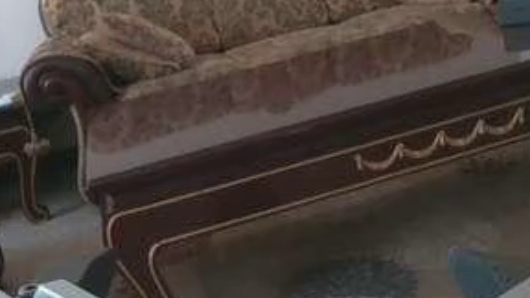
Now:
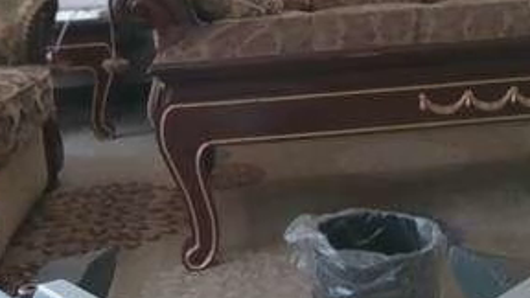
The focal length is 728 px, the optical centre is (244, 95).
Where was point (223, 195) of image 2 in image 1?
[175, 272]
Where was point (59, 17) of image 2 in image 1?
out of view
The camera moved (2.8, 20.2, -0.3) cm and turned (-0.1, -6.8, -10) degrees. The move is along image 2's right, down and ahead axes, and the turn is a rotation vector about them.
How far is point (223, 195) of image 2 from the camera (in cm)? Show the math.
Match in image 1: (175, 272)
Lens distortion: small
Corrected for the turn = (175, 272) rotated by (0.1, 6.8, 10) degrees = (232, 262)
Parallax in y = 262 - 195 = 67 px
Pixels from centre = 262 - 95 = 167 px
Depth = (focal length · move down - pixels from centre · move ahead) / parallax = (728 · 20.2 - 167 · (-0.3)) / 67 = (14705.6 - (-50.1)) / 67 = 14755.7 / 67 = 220.2 cm
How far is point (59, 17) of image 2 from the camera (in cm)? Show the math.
Match in image 1: out of view, so can't triangulate
Depth by eye ≈ 286.6 cm
